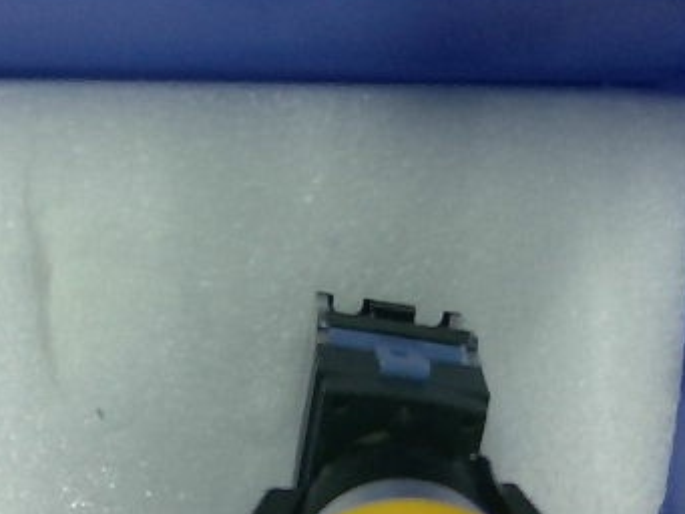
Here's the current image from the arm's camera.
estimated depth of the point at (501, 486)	0.153m
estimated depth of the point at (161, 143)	0.183m
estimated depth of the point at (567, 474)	0.204m
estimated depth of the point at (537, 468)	0.203m
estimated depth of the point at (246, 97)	0.181m
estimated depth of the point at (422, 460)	0.147m
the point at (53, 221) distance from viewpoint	0.185m
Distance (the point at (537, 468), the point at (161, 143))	0.105m
